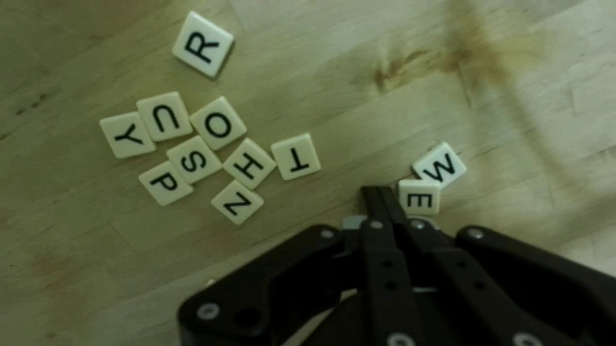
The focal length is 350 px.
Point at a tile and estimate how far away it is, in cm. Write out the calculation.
Location: (125, 131)
Opposite edges: (117, 115), (137, 155)
Apparent span = sqrt((137 - 117)^2 + (155 - 115)^2) = 45 px
True span ≈ 1.9 cm
Depth = focal length * true span / apparent span = 350 * 1.9 / 45 = 14.8 cm
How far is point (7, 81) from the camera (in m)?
0.148
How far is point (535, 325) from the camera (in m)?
0.073
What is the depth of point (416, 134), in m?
0.162
